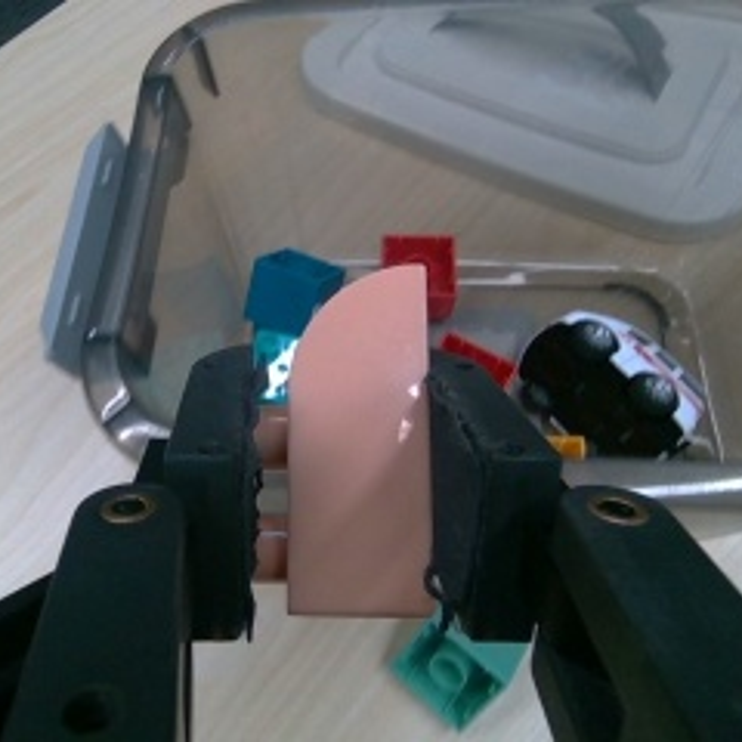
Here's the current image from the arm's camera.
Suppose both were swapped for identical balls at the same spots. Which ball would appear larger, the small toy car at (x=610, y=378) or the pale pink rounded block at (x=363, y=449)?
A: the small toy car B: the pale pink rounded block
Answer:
B
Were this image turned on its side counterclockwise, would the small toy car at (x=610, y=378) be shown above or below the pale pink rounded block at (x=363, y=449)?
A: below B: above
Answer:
B
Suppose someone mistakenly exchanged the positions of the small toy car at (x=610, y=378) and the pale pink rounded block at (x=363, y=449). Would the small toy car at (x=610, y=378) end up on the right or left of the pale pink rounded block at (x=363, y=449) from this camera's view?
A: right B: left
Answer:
B
